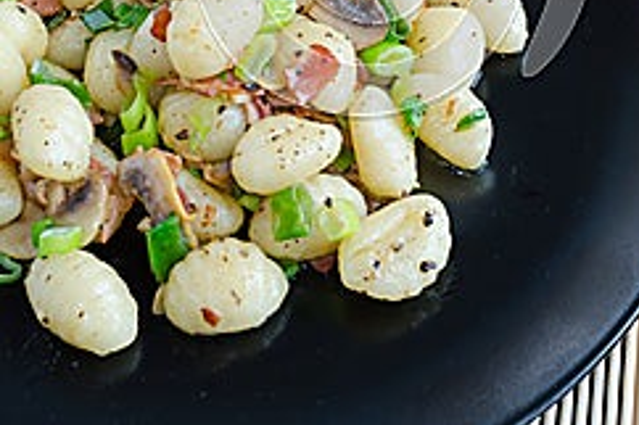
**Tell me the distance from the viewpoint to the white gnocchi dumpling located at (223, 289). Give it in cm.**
61.6 cm.

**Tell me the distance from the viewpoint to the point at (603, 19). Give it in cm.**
70.2 cm.

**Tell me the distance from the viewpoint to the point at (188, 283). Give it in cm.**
61.9 cm.

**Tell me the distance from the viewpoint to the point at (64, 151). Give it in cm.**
62.5 cm.

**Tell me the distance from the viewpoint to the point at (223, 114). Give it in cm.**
63.8 cm.

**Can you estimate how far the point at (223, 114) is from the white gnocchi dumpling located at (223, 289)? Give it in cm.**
4.5 cm.

